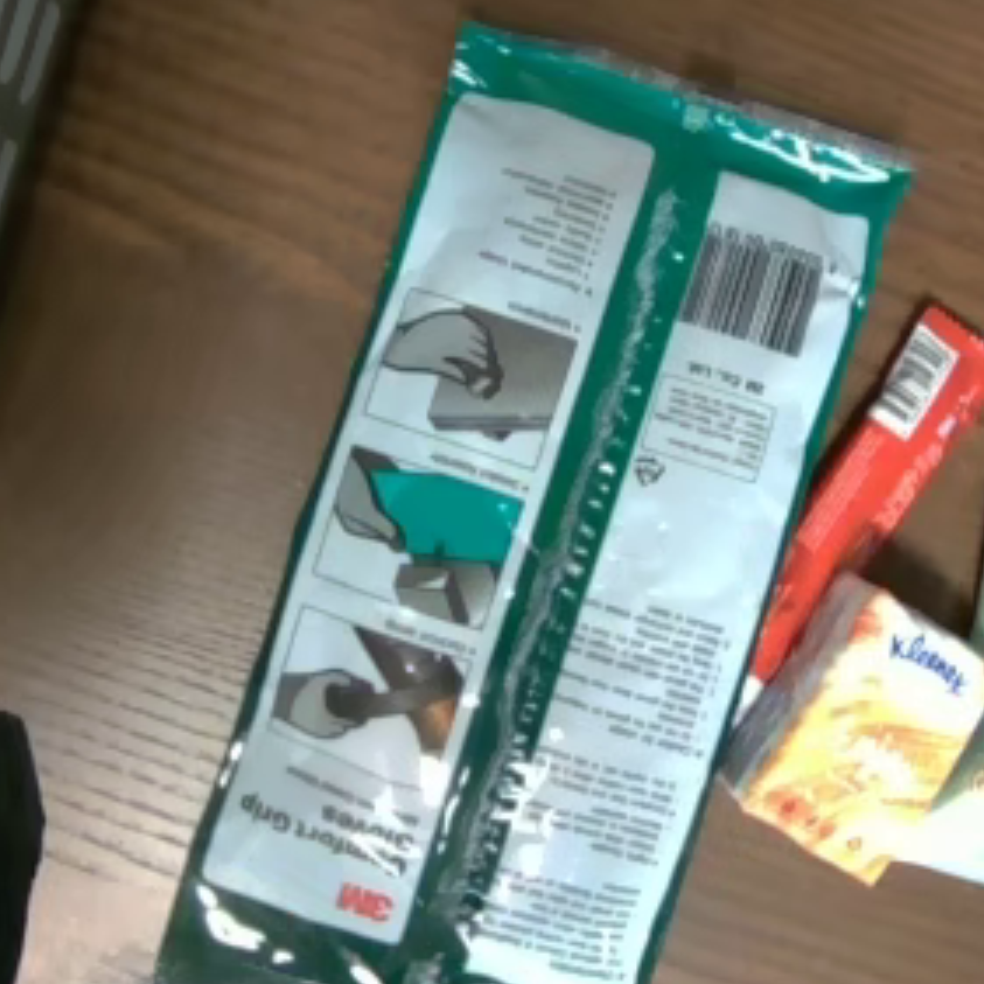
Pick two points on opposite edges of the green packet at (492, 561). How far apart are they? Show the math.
Physical span: about 13.1 cm
Edge pixels: (311, 503), (750, 645)
Apparent span = sqrt((750 - 311)^2 + (645 - 503)^2) = 461 px
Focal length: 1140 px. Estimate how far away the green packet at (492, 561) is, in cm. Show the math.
Depth = focal length * physical span / apparent span = 1140 * 13.1 / 461 = 32.4 cm
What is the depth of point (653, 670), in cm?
32.2
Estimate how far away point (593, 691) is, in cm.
32.1
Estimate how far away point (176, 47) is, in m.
0.334
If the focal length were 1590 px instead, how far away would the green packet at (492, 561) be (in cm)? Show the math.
Depth = focal length * physical span / apparent span = 1590 * 13.1 / 461 = 45.2 cm
